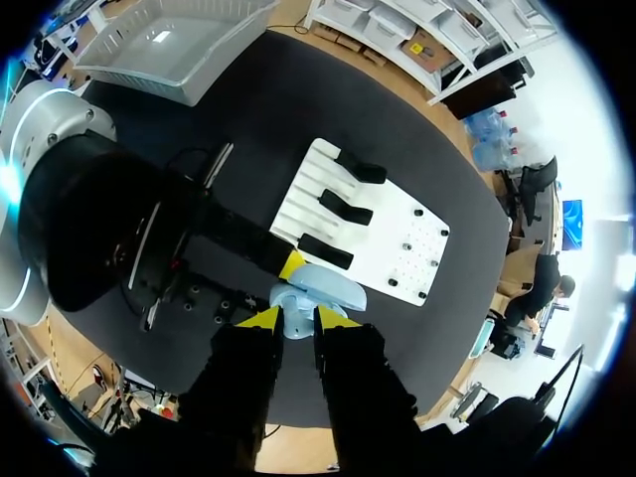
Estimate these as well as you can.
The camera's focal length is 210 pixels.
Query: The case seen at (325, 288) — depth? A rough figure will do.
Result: Seen from the camera, the case seen at (325, 288) lies at a depth of 0.11 m.
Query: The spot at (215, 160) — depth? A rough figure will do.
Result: Seen from the camera, the spot at (215, 160) lies at a depth of 0.11 m.
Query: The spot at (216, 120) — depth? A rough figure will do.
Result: Seen from the camera, the spot at (216, 120) lies at a depth of 0.24 m.
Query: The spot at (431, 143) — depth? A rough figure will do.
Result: Seen from the camera, the spot at (431, 143) lies at a depth of 0.33 m.
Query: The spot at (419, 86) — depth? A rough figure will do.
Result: Seen from the camera, the spot at (419, 86) lies at a depth of 1.24 m.
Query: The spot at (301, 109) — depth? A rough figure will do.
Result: Seen from the camera, the spot at (301, 109) lies at a depth of 0.27 m.
